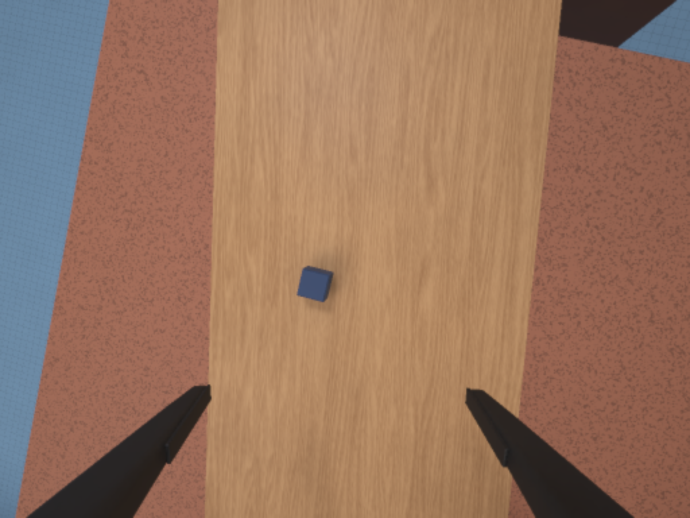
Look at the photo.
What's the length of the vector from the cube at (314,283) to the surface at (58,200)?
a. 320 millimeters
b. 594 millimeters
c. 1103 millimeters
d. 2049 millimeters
c
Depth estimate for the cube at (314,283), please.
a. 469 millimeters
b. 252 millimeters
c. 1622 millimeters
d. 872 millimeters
b
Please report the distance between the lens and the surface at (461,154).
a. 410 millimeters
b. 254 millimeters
b
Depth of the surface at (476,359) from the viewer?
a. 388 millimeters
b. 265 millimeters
b
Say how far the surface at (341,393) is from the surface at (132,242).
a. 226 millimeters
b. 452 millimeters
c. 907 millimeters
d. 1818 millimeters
a
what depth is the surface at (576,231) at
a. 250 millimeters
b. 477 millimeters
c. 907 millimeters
a
